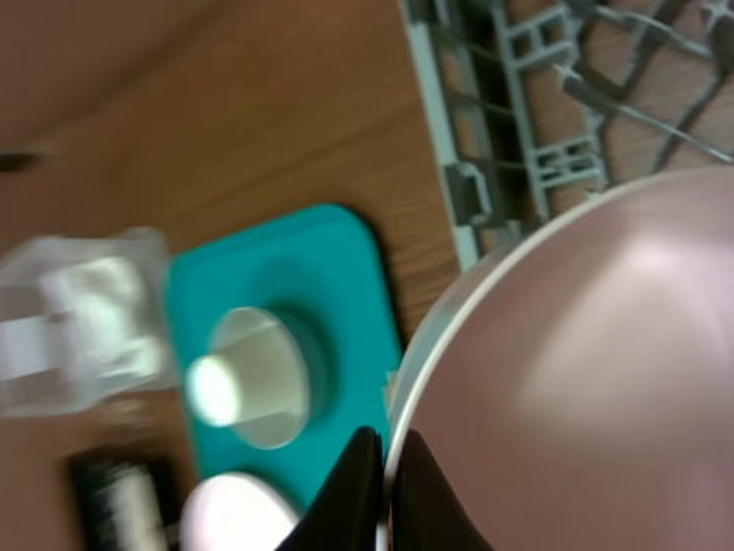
| the white cup at (248,377) width | 9 cm |
